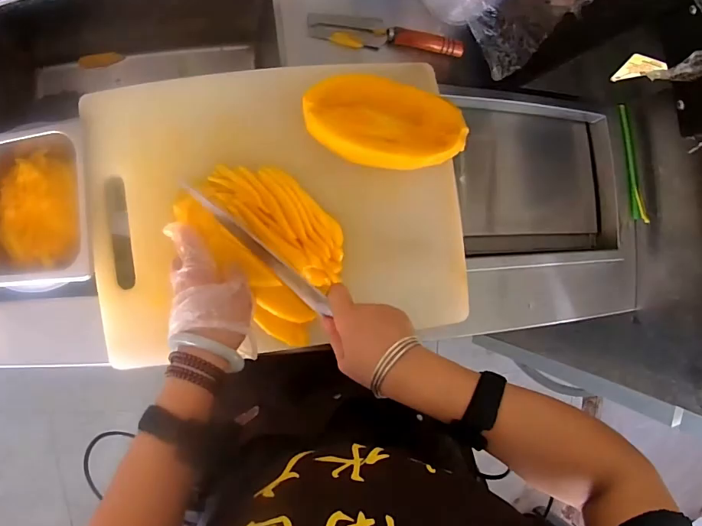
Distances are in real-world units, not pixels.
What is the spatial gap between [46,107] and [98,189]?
38.1 centimetres

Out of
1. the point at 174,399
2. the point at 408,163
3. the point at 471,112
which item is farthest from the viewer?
the point at 471,112

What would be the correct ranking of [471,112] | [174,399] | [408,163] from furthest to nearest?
[471,112] → [408,163] → [174,399]

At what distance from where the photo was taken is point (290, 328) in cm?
47.9

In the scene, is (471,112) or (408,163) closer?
(408,163)

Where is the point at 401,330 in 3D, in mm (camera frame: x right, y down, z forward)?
(46, 59, 414)

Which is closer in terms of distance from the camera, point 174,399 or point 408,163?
point 174,399

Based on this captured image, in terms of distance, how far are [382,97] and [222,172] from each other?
0.581ft

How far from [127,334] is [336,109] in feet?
1.009

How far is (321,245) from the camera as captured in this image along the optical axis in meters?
0.474

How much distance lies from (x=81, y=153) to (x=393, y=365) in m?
0.369

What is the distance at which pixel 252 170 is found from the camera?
0.454 m

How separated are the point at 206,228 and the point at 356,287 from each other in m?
0.165

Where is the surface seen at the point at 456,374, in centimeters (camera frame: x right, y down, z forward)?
(9.0, 8.9, 37.4)

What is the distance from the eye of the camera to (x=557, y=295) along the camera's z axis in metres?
0.918

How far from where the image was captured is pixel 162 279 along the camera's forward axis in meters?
0.445

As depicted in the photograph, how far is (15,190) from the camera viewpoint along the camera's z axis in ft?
1.434

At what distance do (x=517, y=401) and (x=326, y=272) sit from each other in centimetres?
23.1

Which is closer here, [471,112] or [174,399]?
[174,399]

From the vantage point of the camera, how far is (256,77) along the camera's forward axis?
46.2 cm

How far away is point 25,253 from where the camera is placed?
450mm

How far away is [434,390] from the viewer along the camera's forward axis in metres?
0.367

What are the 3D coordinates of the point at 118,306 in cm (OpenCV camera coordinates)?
(-23.3, 4.4, 43.1)
